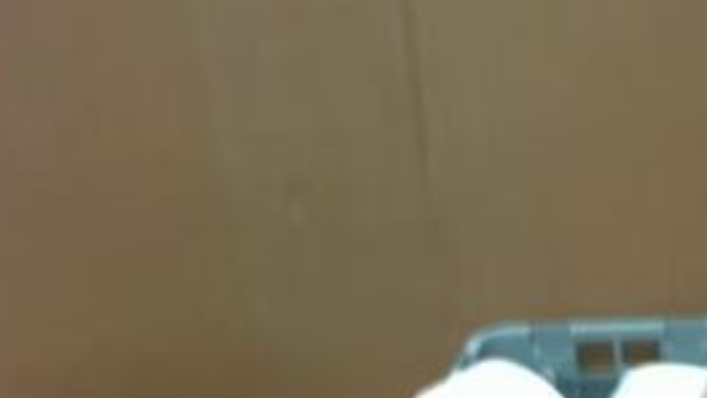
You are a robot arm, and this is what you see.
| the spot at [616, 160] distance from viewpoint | 0.560 metres. |
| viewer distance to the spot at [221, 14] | 0.617 metres. |
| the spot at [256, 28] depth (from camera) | 0.613 metres. |
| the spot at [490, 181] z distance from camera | 0.592 metres. |
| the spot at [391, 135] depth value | 0.604 metres. |
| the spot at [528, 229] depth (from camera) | 0.593 metres. |
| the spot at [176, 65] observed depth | 0.640 metres. |
